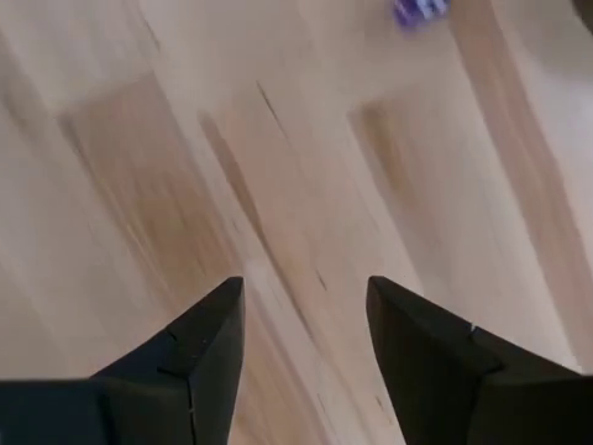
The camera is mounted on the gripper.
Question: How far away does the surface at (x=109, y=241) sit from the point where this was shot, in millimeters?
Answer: That's 145mm.

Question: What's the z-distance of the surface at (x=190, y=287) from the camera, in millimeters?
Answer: Somewhere near 150mm.

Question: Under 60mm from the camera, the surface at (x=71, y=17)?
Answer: no

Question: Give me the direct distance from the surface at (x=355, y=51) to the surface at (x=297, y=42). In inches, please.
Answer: Looks like 0.8in.

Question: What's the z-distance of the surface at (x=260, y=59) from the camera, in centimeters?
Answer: Somewhere near 13.9cm.

